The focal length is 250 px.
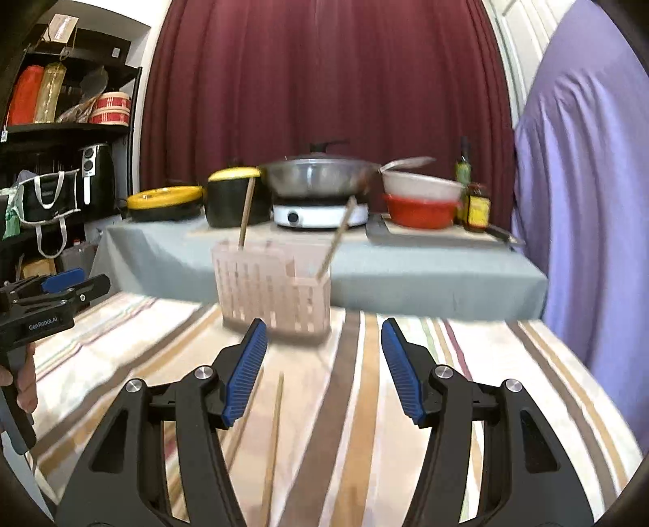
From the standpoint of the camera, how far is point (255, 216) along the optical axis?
707 mm

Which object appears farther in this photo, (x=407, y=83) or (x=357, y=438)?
(x=407, y=83)

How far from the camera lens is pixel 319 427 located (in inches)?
8.64

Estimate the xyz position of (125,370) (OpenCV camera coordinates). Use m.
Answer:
(-0.294, 0.161, 0.254)

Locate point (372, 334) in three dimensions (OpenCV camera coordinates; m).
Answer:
(0.078, 0.119, 0.392)

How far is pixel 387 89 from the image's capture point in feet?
2.65

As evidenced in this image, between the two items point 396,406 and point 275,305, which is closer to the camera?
point 396,406

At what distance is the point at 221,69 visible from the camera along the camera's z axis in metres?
0.87

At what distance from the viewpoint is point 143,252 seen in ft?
2.03

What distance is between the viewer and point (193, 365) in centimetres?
30.1

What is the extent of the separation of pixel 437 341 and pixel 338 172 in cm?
39.0

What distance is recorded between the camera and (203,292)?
568 mm

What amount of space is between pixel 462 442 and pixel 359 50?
116.6cm

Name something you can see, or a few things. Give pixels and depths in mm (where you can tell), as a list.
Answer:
- grey-clothed table [405,276]: 471 mm
- white hob [320,216]: 559 mm
- yellow cooker [164,202]: 676 mm
- pale perforated utensil holder [271,292]: 350 mm
- loose chopstick [276,429]: 213 mm
- purple cover [580,182]

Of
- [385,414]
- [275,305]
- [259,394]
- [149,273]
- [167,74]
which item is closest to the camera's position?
[385,414]

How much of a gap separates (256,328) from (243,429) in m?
0.18

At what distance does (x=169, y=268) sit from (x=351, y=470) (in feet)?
2.09

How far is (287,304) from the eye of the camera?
350 mm
